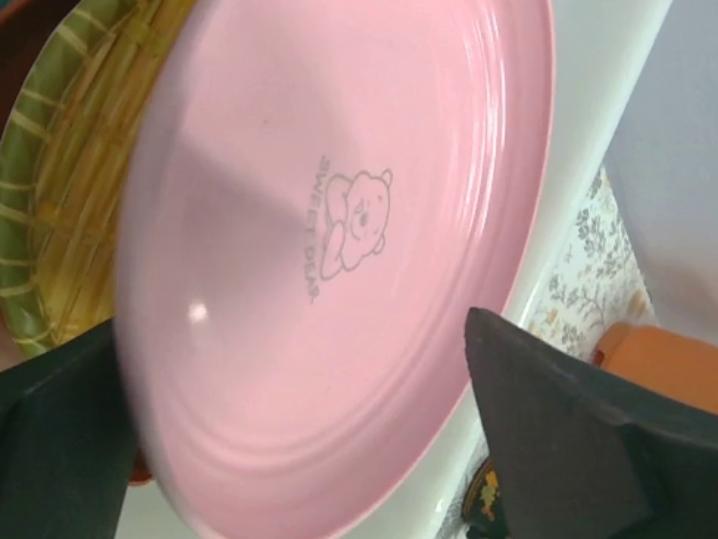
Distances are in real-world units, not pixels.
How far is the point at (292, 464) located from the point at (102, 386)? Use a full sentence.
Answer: The point at (102, 386) lies at a distance from the point at (292, 464) of about 2.8in.
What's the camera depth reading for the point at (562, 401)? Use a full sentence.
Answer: In this image, the depth of the point at (562, 401) is roughly 3.8in.
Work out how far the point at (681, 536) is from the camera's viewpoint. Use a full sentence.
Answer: The scene depth at the point at (681, 536) is 2.6in.
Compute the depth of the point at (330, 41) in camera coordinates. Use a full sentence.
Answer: The estimated depth of the point at (330, 41) from the camera is 5.2in.
